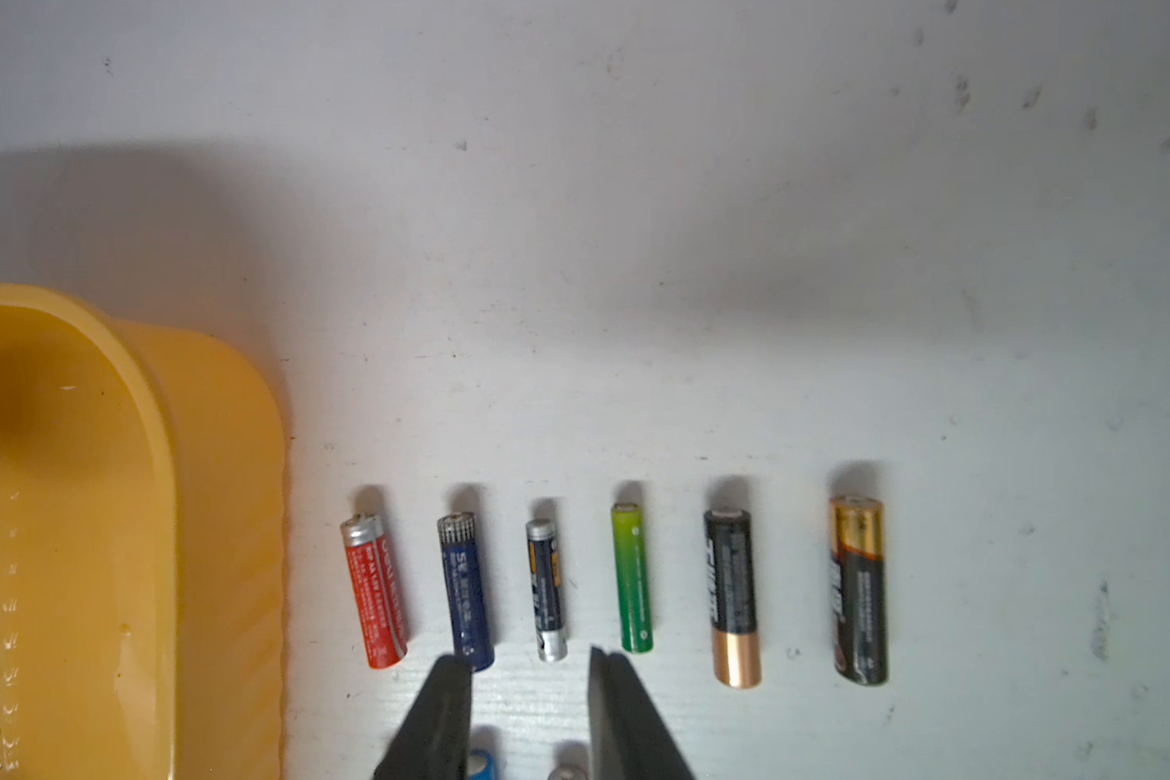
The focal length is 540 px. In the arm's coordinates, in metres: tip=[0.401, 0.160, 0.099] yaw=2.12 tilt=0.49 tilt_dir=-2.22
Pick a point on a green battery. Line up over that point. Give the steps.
Green battery: pixel (626, 513)
Spot straight below the gripper: (572, 535)
Gap right in the picture ≈ 0.018 m
Gap up in the picture ≈ 0.010 m
Picture right, in the arm's axes = (cos(yaw), sin(yaw)) = (cos(2.12), sin(2.12)) = (-0.522, 0.853)
Picture up, in the arm's axes = (-sin(yaw), cos(yaw)) = (-0.853, -0.522)
Move = gap right × picture right + gap up × picture up = 0.018 × (-0.522, 0.853) + 0.010 × (-0.853, -0.522) = (-0.018, 0.010) m
Target = tip + move = (0.401, 0.160) + (-0.018, 0.010) = (0.383, 0.170) m
Length of the move = √((-0.018)² + 0.010²) = 0.021 m
Lined up to begin with (within 0.02 m)? 0.021 ≥ 0.02, so no
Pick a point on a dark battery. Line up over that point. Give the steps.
Dark battery: pixel (456, 527)
Spot straight below the gripper: (572, 535)
Gap right in the picture ≈ -0.036 m
Gap up in the picture ≈ 0.004 m
Picture right, in the arm's axes = (cos(yaw), sin(yaw)) = (cos(2.12), sin(2.12)) = (-0.522, 0.853)
Picture up, in the arm's axes = (-sin(yaw), cos(yaw)) = (-0.853, -0.522)
Move = gap right × picture right + gap up × picture up = -0.036 × (-0.522, 0.853) + 0.004 × (-0.853, -0.522) = (0.015, -0.033) m
Target = tip + move = (0.401, 0.160) + (0.015, -0.033) = (0.416, 0.127) m
Length of the move = √(0.015² + (-0.033)²) = 0.036 m
Lined up to begin with (within 0.02 m)? 0.036 ≥ 0.02, so no
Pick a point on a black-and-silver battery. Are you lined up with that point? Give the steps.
Black-and-silver battery: pixel (541, 530)
Spot straight below the gripper: (572, 535)
Gap right in the picture ≈ -0.009 m
Gap up in the picture ≈ 0.003 m
Picture right, in the arm's axes = (cos(yaw), sin(yaw)) = (cos(2.12), sin(2.12)) = (-0.522, 0.853)
Picture up, in the arm's axes = (-sin(yaw), cos(yaw)) = (-0.853, -0.522)
Move = gap right × picture right + gap up × picture up = -0.009 × (-0.522, 0.853) + 0.003 × (-0.853, -0.522) = (0.002, -0.009) m
Target = tip + move = (0.401, 0.160) + (0.002, -0.009) = (0.403, 0.151) m
Length of the move = √(0.002² + (-0.009)²) = 0.009 m
Lined up (within 0.02 m)? 0.009 < 0.02, so yes
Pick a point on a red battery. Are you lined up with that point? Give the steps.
Red battery: pixel (376, 590)
Spot straight below the gripper: (572, 535)
Gap right in the picture ≈ -0.064 m
Gap up in the picture ≈ -0.018 m
Picture right, in the arm's axes = (cos(yaw), sin(yaw)) = (cos(2.12), sin(2.12)) = (-0.522, 0.853)
Picture up, in the arm's axes = (-sin(yaw), cos(yaw)) = (-0.853, -0.522)
Move = gap right × picture right + gap up × picture up = -0.064 × (-0.522, 0.853) + (-0.018) × (-0.853, -0.522) = (0.049, -0.045) m
Target = tip + move = (0.401, 0.160) + (0.049, -0.045) = (0.450, 0.115) m
Length of the move = √(0.049² + (-0.045)²) = 0.067 m
Lined up (within 0.02 m)? 0.067 ≥ 0.02, so no
